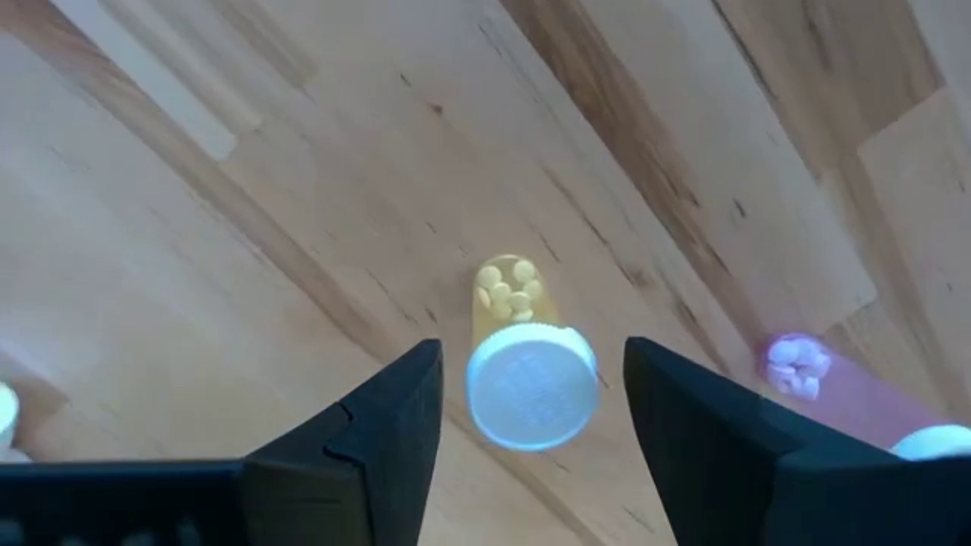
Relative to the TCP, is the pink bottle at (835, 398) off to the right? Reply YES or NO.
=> YES
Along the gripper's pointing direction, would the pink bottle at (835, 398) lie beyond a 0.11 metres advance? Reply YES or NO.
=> NO
